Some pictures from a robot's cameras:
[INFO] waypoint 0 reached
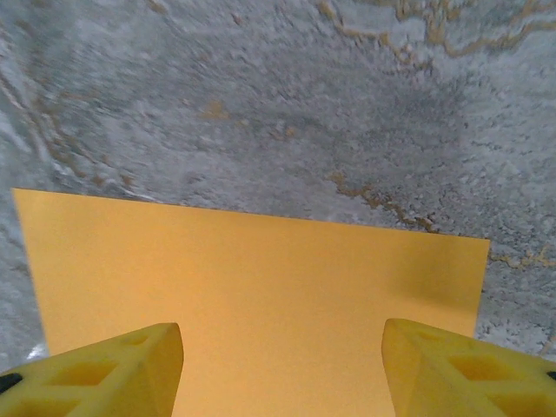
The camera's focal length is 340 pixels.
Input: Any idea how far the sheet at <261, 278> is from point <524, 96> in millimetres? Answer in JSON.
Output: {"value_mm": 92}
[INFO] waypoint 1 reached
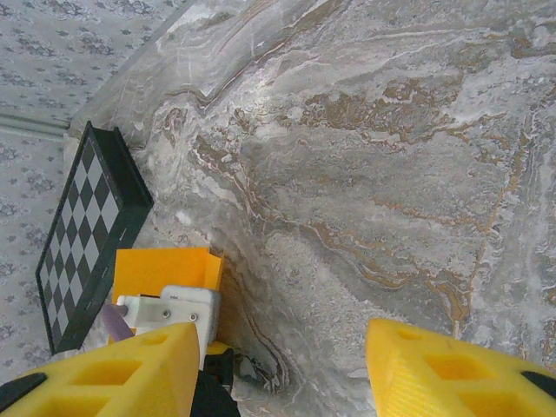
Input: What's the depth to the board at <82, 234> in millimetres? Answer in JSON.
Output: {"value_mm": 497}
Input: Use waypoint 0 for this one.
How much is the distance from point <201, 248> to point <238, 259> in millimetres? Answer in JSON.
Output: {"value_mm": 16}
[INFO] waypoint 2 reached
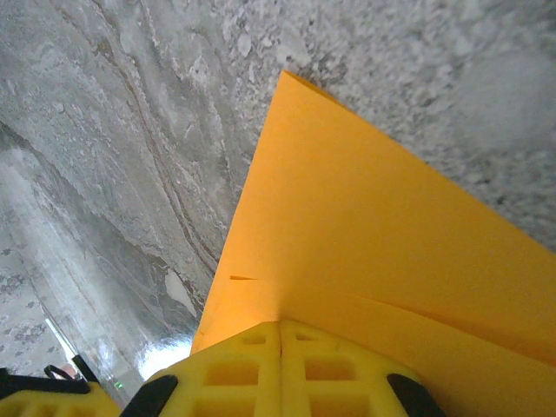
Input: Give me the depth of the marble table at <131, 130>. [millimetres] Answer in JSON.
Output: {"value_mm": 116}
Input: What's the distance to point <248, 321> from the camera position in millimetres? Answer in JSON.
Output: {"value_mm": 99}
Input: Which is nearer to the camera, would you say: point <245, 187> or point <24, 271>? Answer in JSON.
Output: {"value": "point <245, 187>"}
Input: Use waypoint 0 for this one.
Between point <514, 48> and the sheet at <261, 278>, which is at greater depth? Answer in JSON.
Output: {"value": "sheet at <261, 278>"}
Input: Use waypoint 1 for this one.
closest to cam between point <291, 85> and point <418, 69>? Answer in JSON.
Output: {"value": "point <418, 69>"}
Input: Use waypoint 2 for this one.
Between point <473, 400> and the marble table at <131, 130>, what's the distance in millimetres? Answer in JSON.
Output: {"value_mm": 119}
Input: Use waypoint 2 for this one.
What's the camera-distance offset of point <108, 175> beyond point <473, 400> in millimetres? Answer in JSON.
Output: {"value_mm": 85}
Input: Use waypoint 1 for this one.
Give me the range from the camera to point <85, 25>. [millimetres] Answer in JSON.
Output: {"value_mm": 469}
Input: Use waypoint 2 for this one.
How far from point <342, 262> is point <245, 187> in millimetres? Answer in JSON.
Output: {"value_mm": 29}
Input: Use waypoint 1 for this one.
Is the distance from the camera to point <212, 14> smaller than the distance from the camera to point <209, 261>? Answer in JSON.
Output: {"value": false}
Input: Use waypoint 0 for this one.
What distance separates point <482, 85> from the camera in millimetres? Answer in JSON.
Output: {"value_mm": 84}
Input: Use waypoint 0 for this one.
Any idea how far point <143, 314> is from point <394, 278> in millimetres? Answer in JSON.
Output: {"value_mm": 108}
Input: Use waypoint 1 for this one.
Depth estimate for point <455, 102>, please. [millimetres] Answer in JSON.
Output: {"value_mm": 205}
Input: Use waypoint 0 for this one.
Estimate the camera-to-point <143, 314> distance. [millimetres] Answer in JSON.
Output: {"value_mm": 149}
